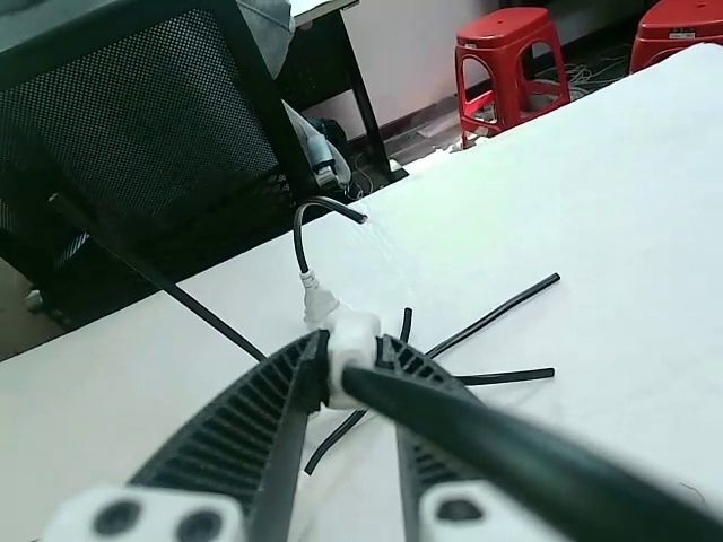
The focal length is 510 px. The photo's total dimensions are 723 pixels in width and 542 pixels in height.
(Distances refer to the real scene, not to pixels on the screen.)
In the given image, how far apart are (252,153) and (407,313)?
18.94 inches

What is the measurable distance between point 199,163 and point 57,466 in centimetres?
46.9

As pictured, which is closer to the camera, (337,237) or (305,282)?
(305,282)

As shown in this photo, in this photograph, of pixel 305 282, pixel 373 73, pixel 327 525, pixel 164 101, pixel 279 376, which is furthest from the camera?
pixel 373 73

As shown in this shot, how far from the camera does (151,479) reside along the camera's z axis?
82 millimetres

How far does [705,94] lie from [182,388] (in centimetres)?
51.6

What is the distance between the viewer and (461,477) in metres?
0.079

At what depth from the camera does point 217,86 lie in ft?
2.196

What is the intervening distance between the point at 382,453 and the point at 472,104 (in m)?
1.820

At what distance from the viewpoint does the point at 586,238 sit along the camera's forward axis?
369 mm

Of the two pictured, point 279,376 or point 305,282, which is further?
point 305,282

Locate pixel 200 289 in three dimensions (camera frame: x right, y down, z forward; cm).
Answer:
(-16.1, 1.7, 48.0)

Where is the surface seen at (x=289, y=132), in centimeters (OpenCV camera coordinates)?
(-11.7, -19.8, 72.9)

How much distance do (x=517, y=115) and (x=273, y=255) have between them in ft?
4.846

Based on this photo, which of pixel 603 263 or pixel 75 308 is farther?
pixel 75 308

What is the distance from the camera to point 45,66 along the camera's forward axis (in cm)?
59.0

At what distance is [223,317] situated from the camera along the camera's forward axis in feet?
1.427

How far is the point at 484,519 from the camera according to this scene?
0.072 m

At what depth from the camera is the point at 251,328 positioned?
0.411m

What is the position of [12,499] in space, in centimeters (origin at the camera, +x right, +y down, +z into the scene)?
(-24.5, 15.6, 34.5)

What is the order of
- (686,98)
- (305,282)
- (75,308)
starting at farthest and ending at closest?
(75,308)
(686,98)
(305,282)

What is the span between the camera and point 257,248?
505 millimetres
